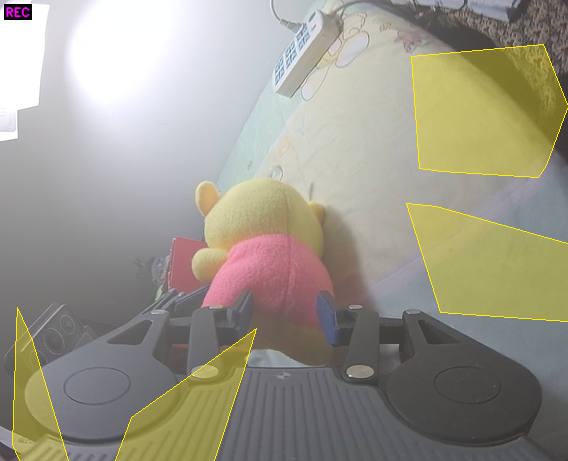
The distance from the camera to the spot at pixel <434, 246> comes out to 15.3cm.
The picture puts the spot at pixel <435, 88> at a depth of 16.2cm.
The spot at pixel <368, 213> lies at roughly 21.6cm from the camera.
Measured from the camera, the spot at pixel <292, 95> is 41.8cm away.
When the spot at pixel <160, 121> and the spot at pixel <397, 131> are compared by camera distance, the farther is the spot at pixel <160, 121>.
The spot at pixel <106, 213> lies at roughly 89.9cm from the camera.
